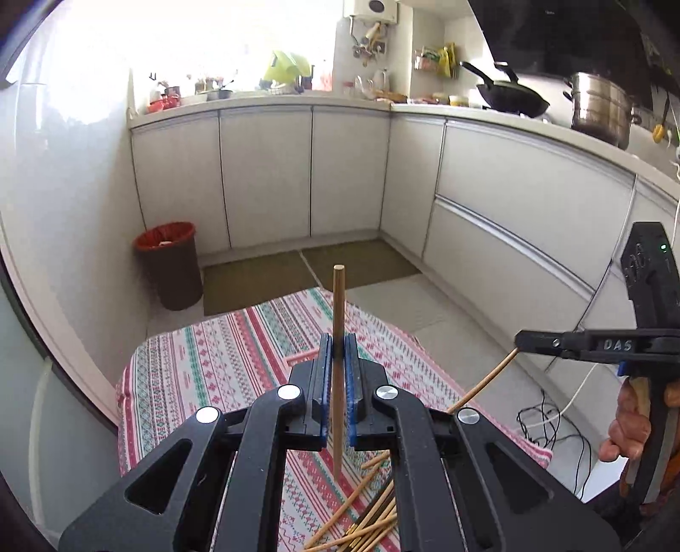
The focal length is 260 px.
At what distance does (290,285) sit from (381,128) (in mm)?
882

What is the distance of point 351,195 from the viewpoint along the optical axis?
4.242 feet

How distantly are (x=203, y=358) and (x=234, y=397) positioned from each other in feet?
0.38

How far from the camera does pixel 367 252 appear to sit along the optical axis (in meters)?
1.39

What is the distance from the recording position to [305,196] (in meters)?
1.20

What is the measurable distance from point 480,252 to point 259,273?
0.95 metres

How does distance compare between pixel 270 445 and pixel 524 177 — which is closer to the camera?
pixel 270 445

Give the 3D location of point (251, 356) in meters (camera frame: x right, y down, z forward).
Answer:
(-0.171, 0.153, 0.471)

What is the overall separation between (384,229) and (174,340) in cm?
120.0

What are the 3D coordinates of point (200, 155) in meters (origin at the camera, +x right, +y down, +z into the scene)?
(-0.580, -0.508, 0.895)

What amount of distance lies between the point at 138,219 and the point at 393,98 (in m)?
1.43

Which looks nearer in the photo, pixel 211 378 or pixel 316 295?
pixel 211 378

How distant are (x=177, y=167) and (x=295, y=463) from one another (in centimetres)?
111.3

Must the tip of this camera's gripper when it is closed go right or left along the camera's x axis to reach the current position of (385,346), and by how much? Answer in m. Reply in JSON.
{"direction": "right", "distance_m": 0.093}

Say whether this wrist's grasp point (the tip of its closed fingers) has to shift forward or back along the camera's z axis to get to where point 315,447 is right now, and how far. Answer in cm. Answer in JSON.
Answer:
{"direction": "back", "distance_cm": 6.7}

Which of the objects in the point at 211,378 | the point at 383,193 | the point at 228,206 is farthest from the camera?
the point at 383,193

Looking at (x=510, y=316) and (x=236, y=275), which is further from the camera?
(x=236, y=275)

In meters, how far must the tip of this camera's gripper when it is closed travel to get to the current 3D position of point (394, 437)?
0.07

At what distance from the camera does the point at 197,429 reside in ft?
0.18

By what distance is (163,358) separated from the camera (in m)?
0.43

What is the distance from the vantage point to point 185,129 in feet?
2.64

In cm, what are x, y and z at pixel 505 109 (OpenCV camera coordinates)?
(66.7, -67.7, 73.5)

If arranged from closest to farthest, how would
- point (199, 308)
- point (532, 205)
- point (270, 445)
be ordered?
point (270, 445), point (532, 205), point (199, 308)

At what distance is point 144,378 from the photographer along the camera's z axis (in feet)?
1.26

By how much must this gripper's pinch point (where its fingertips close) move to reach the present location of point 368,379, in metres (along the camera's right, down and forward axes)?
(0.010, 0.001, -0.043)

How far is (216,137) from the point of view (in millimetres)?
884

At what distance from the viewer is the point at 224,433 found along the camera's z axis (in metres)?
0.06
